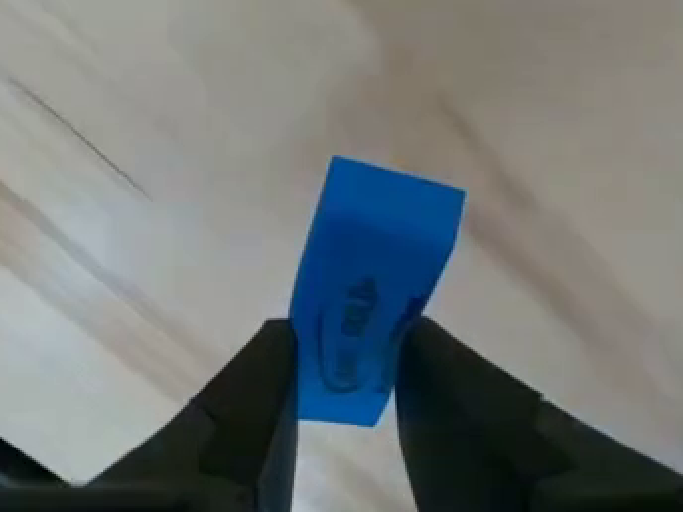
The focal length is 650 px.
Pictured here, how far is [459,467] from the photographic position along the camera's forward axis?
0.083 m

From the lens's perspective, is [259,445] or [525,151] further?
[525,151]

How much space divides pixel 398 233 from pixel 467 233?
67 millimetres

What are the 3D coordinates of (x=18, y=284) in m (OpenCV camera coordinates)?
(-0.091, 0.008, 0.176)

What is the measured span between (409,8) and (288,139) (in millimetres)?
38

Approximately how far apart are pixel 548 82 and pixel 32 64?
11.2 cm

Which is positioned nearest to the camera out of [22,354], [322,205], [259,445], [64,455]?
[259,445]

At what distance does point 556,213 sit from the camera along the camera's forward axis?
0.485ft

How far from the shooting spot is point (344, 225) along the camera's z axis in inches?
3.54

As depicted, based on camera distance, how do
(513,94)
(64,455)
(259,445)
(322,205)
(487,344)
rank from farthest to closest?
1. (64,455)
2. (487,344)
3. (513,94)
4. (322,205)
5. (259,445)

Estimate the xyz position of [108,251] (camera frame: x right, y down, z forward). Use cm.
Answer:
(-6.2, -0.1, 16.7)

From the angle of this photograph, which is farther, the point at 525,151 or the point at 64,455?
the point at 64,455

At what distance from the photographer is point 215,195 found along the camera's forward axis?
0.154 meters

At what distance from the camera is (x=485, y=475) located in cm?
7.5

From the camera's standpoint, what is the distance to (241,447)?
6.5 centimetres

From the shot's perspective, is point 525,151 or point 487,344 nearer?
point 525,151

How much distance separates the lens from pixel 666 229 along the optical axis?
147mm

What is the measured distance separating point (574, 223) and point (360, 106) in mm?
55

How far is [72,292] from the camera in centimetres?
17.5

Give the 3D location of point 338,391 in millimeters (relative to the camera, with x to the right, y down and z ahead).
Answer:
(-1, 23, 109)

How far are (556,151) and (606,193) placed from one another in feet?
0.049

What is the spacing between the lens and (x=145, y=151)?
0.150 m

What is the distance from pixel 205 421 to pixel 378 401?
46 millimetres
